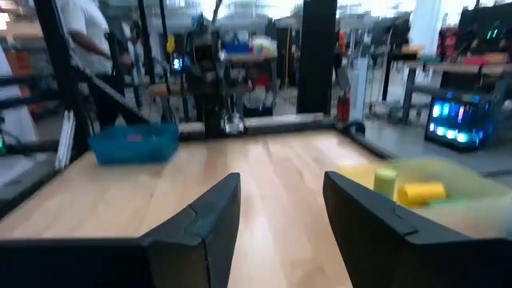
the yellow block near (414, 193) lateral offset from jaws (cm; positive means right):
23.5
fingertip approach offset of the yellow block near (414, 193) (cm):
25.5
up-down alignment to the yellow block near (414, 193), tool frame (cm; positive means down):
15.5
